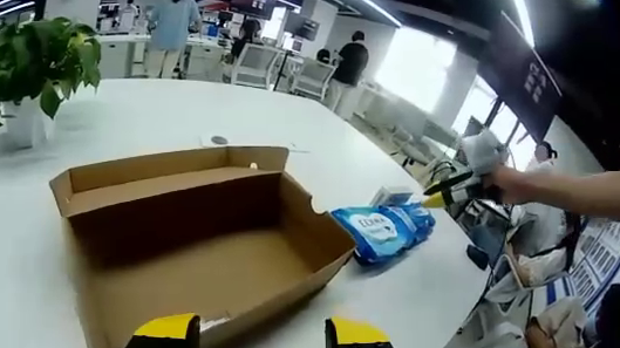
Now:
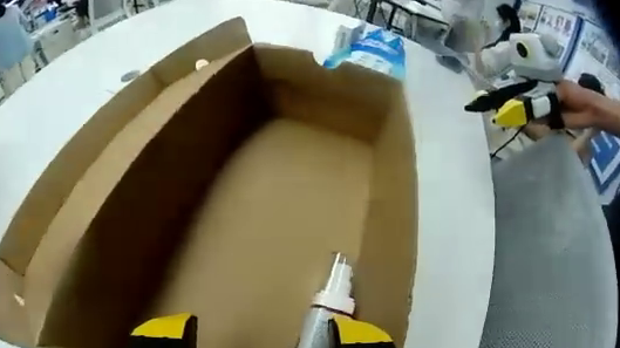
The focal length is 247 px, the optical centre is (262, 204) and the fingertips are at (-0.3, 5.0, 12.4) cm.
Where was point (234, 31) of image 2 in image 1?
[280, 156]
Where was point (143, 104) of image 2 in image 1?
[208, 166]
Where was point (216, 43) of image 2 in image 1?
[267, 158]
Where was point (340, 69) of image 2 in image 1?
[322, 218]
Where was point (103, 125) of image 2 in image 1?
[177, 161]
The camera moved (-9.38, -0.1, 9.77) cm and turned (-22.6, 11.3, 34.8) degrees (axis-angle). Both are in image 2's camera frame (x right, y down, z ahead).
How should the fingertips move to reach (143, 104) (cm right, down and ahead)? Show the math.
Same point in image 1: (208, 166)
Lens distortion: too large to triangulate
Depth ≈ 26.4 cm
Right of the camera ≈ -14.9 cm
Down from the camera ≈ -12.4 cm
From the fingertips = (right, down, depth) − fingertips = (-14.9, -12.4, 26.4) − (-0.3, 5.0, 12.4) = (-14.6, -17.4, 14.0) cm
Between the fingers? no
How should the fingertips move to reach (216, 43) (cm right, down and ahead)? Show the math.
Same point in image 1: (267, 158)
Lens distortion: too large to triangulate
Depth ≈ 22.5 cm
Right of the camera ≈ -5.1 cm
Down from the camera ≈ -17.6 cm
From the fingertips = (right, down, depth) − fingertips = (-5.1, -17.6, 22.5) − (-0.3, 5.0, 12.4) = (-4.8, -22.6, 10.1) cm
Between the fingers? no
